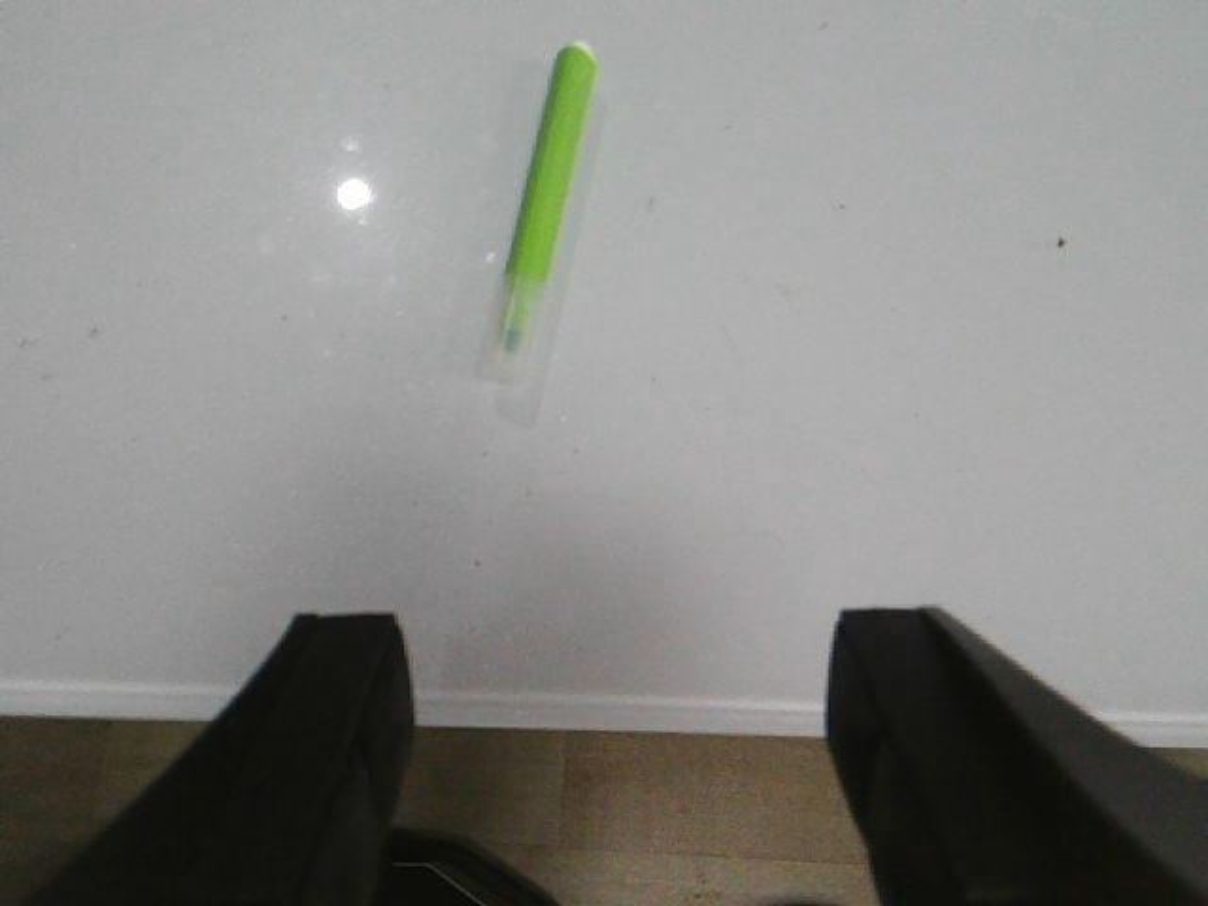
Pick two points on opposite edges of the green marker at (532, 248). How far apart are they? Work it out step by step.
True size ≈ 12.7 cm
Edges: (505, 366), (581, 43)
Size in pixels = √((581 - 505)² + (366 - 43)²) = 332 px
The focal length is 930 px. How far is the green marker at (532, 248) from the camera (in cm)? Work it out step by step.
Depth = focal length · true size / size in pixels = 930 · 12.7 / 332 = 35.6 cm
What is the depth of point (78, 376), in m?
0.321
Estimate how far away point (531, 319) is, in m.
0.332
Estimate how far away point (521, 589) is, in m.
0.305
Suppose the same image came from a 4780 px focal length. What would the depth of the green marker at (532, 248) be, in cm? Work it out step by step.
Depth = focal length · true size / size in pixels = 4780 · 12.7 / 332 = 182.8 cm
